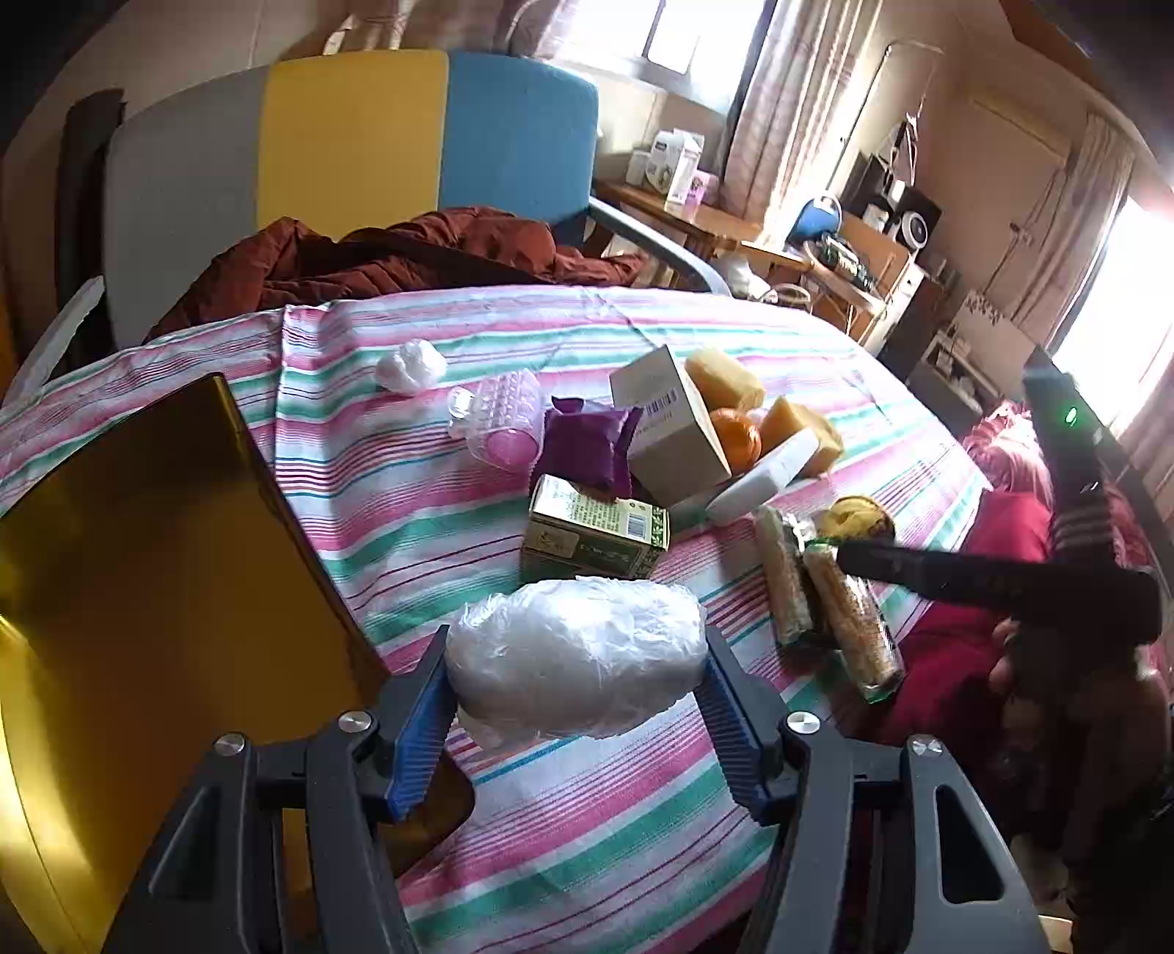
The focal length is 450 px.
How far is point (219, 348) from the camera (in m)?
0.28
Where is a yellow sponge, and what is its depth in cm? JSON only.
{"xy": [784, 419], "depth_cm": 32.1}
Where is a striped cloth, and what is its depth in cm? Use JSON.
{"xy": [621, 842], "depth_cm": 14.8}
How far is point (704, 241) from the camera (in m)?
0.88
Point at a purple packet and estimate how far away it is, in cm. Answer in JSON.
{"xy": [588, 435], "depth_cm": 23.7}
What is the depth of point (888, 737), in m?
0.18
